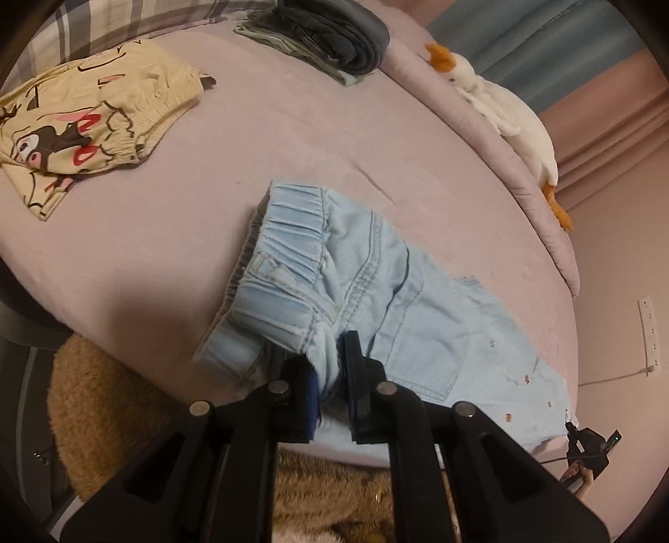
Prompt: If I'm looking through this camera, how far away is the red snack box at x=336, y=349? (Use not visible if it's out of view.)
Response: not visible

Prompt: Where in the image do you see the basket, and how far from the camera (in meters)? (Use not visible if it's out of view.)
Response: not visible

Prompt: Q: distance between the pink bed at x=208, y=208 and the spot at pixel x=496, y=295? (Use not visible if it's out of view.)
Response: Roughly 0.379 meters in a straight line.

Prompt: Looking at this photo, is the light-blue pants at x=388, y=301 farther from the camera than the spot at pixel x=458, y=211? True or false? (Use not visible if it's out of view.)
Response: false

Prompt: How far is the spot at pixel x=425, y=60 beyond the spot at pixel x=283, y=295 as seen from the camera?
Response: Something like 0.435 meters.

